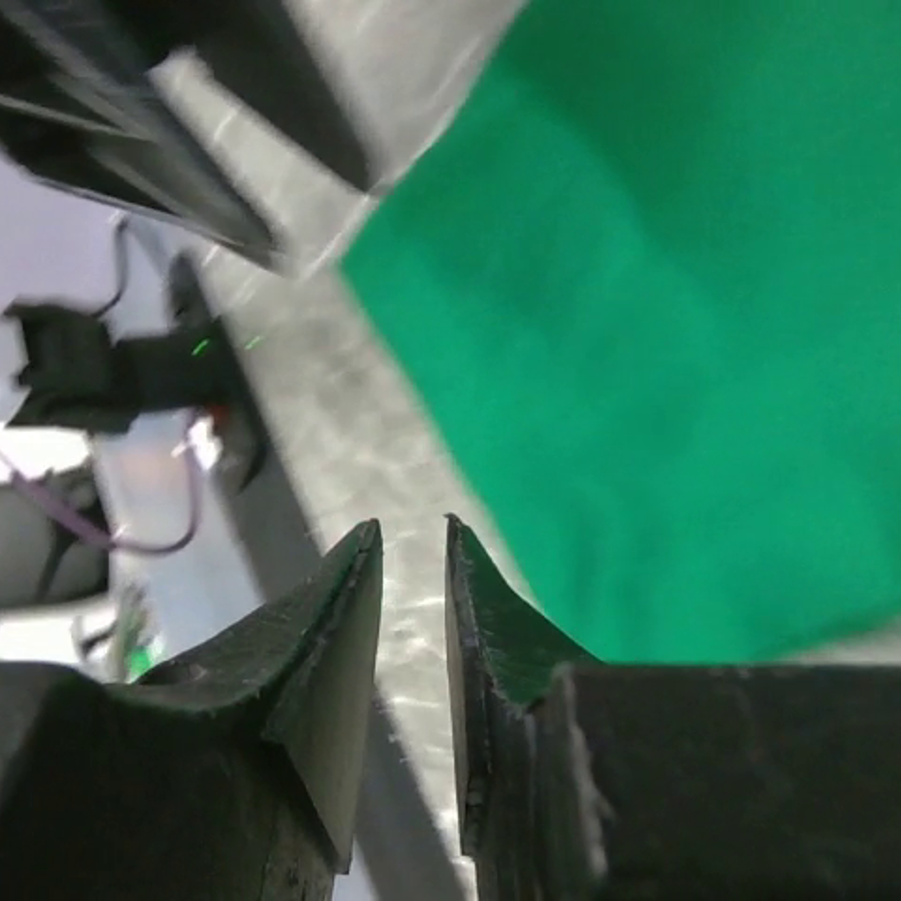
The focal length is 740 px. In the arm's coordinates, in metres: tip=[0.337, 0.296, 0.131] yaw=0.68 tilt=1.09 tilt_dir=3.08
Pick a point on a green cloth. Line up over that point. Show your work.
Green cloth: at (693, 286)
Going straight down, the gripper lands at: (738, 459)
Offset right in the image ≈ -0.019 m
Offset up in the image ≈ 0.048 m
Image right, in the arm's axes = (cos(yaw), sin(yaw)) = (cos(0.68), sin(0.68)) = (0.778, 0.629)
Image up, in the arm's axes = (-sin(yaw), cos(yaw)) = (-0.629, 0.778)
Move = offset right * image right + offset up * image up = -0.019 * (0.778, 0.629) + 0.048 * (-0.629, 0.778) = (-0.045, 0.025) m
Target = tip + move = (0.337, 0.296) + (-0.045, 0.025) = (0.292, 0.321) m
Distance to move = sqrt((-0.045)^2 + 0.025^2) = 0.051 m
Lined up to begin with (within 0.02 m)? 0.051 >= 0.02, so no
